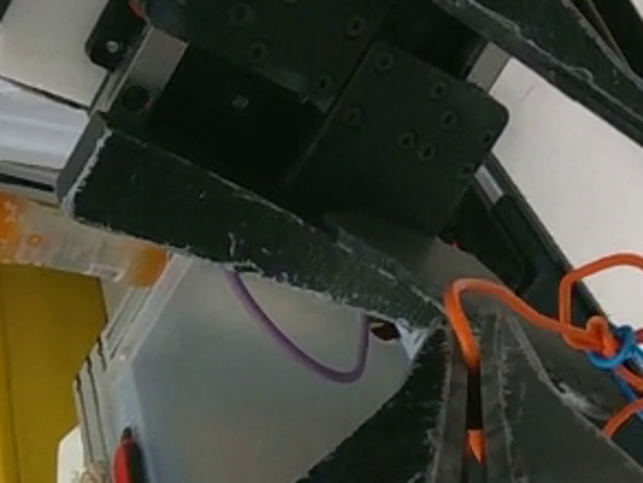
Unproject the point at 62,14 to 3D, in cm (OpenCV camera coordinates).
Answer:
(-5.1, -4.6, 20.1)

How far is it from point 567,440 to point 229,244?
0.409 ft

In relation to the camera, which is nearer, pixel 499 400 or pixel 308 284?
pixel 499 400

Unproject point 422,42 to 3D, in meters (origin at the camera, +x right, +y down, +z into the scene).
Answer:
(0.025, -0.048, 0.229)

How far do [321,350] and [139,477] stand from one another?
11.69 inches

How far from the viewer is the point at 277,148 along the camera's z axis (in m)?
0.225

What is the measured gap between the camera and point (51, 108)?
1.732 feet

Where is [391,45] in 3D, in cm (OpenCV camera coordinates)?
(1.7, -4.6, 22.0)

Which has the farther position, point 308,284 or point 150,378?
point 150,378

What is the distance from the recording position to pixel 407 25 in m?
0.227

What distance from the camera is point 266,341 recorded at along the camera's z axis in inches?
31.77

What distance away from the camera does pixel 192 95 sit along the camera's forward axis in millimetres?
213

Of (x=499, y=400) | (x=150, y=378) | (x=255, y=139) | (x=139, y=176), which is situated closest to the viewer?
(x=499, y=400)

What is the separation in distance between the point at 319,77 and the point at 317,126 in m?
0.013

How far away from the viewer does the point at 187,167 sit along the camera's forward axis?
19.9cm

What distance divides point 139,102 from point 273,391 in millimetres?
593

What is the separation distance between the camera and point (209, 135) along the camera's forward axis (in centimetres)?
21.8

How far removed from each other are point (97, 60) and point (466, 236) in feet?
1.399

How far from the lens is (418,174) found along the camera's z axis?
9.39 inches

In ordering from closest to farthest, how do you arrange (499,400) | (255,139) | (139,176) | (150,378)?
(499,400), (139,176), (255,139), (150,378)

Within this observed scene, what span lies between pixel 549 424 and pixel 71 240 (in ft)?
2.951

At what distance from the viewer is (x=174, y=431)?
911 mm
